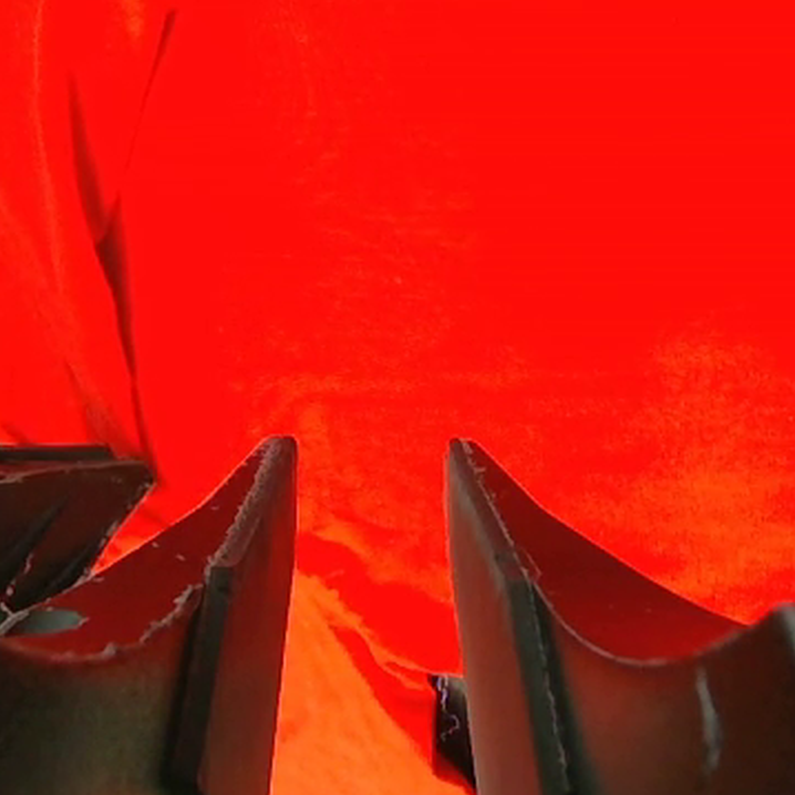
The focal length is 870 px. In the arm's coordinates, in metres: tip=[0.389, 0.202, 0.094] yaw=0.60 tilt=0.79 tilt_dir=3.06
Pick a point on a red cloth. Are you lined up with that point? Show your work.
Red cloth: at (623, 149)
Going straight down, the gripper lands at: (576, 323)
Error right in the picture ≈ 0.008 m
Error up in the picture ≈ 0.042 m
Picture right, in the arm's axes = (cos(yaw), sin(yaw)) = (cos(0.60), sin(0.60)) = (0.825, 0.565)
Picture up, in the arm's axes = (-sin(yaw), cos(yaw)) = (-0.565, 0.825)
Move = error right * picture right + error up * picture up = 0.008 * (0.825, 0.565) + 0.042 * (-0.565, 0.825) = (-0.017, 0.039) m
Target = tip + move = (0.389, 0.202) + (-0.017, 0.039) = (0.372, 0.241) m
Length of the move = sqrt((-0.017)^2 + 0.039^2) = 0.043 m
Lined up (within 0.02 m)? 0.043 >= 0.02, so no
